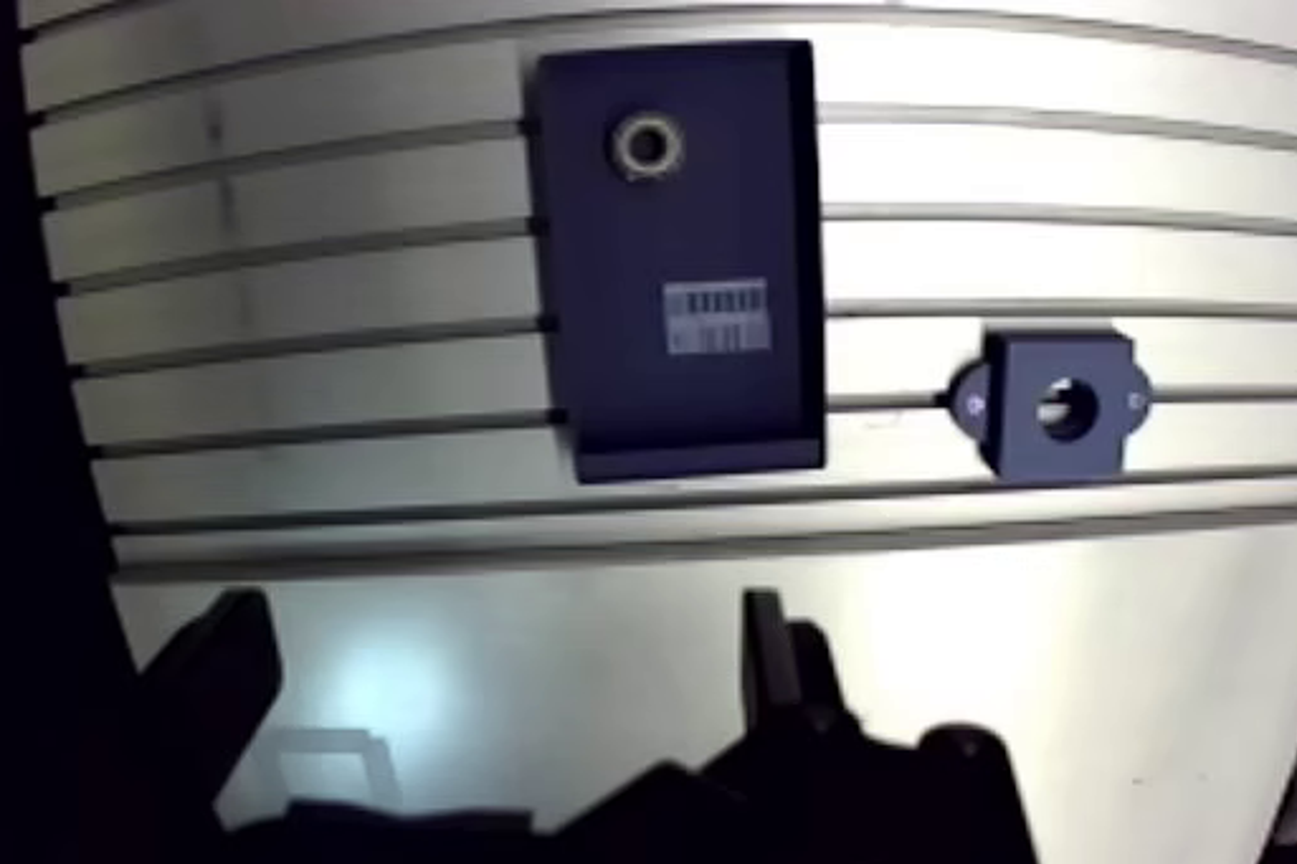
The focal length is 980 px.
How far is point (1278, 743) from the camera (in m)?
0.59
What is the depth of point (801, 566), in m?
0.52
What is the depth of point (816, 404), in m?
0.47
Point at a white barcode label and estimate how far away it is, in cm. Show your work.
Location: (713, 310)
Edges: (664, 320), (768, 315)
Size in pixels = sqrt((768 - 664)**2 + (320 - 315)**2) = 104 px
Actual size ~ 5.1 cm
Depth = focal length * actual size / size in pixels = 980 * 5.1 / 104 = 48.1 cm
